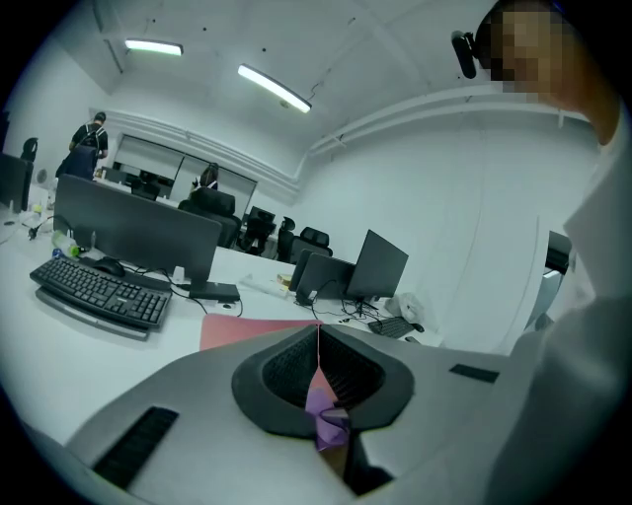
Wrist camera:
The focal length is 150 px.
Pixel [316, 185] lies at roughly 3.06 m from the camera.
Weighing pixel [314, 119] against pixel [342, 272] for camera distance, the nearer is pixel [342, 272].
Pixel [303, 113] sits 2.27 m from the camera.
